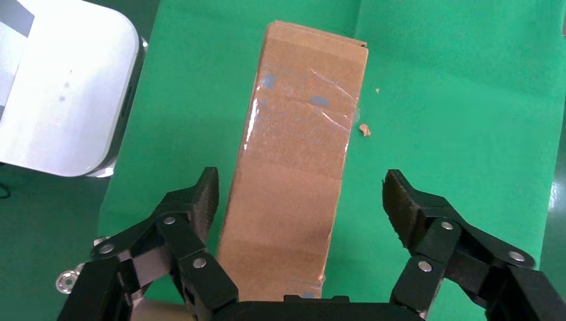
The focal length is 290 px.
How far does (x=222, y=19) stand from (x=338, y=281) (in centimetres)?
34.8

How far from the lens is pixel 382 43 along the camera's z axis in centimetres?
37.1

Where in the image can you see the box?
(294, 168)

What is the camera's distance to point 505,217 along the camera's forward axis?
36.7 cm

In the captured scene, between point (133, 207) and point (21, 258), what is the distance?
21.0 cm

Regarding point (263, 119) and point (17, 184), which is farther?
point (17, 184)

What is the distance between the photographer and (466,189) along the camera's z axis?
1.193 ft

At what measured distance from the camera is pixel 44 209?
40.2cm

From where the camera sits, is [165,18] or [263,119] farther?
[165,18]

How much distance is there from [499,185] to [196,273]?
41.3cm

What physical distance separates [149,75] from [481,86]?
418 mm

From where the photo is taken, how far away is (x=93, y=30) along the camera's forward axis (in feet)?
1.240

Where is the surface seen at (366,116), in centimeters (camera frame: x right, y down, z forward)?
(10.1, -5.8, 36.2)

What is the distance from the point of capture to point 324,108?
154mm

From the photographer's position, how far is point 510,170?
37.0 centimetres

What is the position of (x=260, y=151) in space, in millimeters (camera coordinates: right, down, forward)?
(-13, -6, 152)

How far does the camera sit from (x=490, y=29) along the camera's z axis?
384mm
